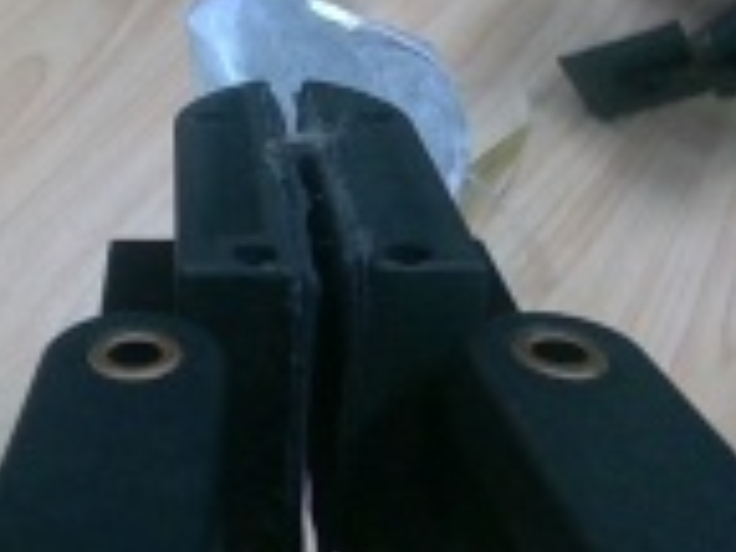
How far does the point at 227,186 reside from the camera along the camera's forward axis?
0.298 feet

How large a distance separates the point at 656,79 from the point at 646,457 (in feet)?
0.940

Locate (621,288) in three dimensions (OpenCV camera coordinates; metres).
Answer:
(0.069, 0.002, 0.328)

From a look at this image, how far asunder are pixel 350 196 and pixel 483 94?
11.20 inches

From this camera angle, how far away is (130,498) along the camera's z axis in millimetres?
61

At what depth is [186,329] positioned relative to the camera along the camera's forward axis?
0.075 m

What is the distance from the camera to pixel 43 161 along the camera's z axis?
323 millimetres

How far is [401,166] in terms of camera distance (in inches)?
3.77

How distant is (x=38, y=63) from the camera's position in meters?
0.345

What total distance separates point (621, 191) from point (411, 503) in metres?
0.277

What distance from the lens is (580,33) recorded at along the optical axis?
0.390 meters

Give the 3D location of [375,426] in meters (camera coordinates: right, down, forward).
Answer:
(0.000, 0.011, 0.083)

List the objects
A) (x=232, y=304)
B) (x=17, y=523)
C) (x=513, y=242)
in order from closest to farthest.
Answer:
(x=17, y=523) → (x=232, y=304) → (x=513, y=242)

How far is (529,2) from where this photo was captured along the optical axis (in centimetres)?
39.7

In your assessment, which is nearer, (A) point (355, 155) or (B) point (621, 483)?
(B) point (621, 483)

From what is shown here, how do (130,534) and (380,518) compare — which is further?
(380,518)

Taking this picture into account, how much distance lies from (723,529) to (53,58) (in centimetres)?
32.1

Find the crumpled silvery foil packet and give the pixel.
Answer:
(324,53)
